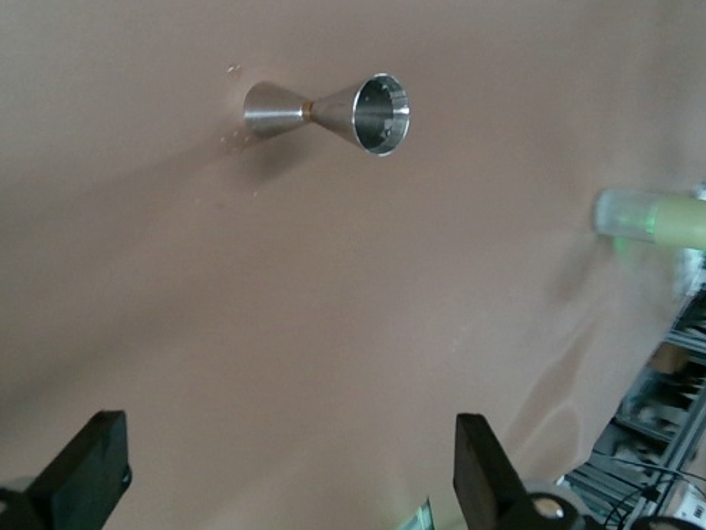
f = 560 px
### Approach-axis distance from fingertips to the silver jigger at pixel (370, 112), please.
~19.6 cm

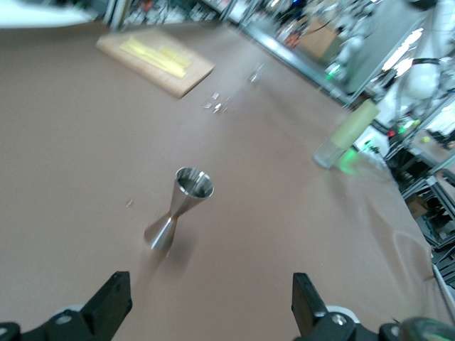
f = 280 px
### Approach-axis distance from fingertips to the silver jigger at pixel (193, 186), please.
~16.8 cm

